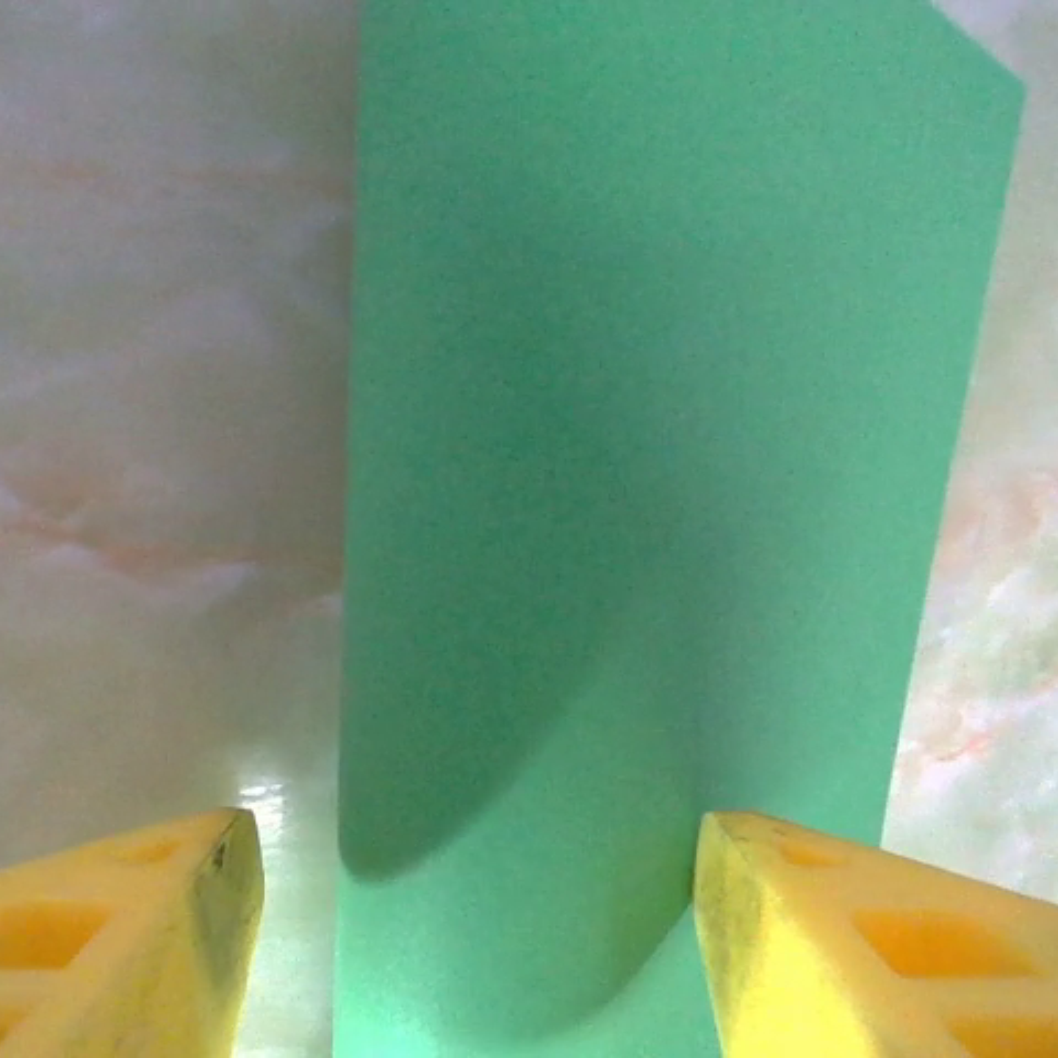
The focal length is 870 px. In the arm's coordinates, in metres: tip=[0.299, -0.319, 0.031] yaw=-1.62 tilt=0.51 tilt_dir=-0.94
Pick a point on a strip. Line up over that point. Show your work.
Strip: pixel (644, 508)
Where the gripper would land: (434, 749)
Offset right in the image ≈ 0.028 m
Offset up in the image ≈ 0.029 m
Image right, in the arm's axes = (cos(yaw), sin(yaw)) = (cos(-1.62), sin(-1.62)) = (-0.049, -0.999)
Image up, in the arm's axes = (-sin(yaw), cos(yaw)) = (0.999, -0.049)
Move = offset right × image right + offset up × image up = 0.028 × (-0.049, -0.999) + 0.029 × (0.999, -0.049) = (0.028, -0.029) m
Goal = tip + move = (0.299, -0.319) + (0.028, -0.029) = (0.327, -0.348) m
Distance to move = √(0.028² + (-0.029)²) = 0.040 m
Lined up before moving (within 0.02 m)? 0.040 ≥ 0.02, so no
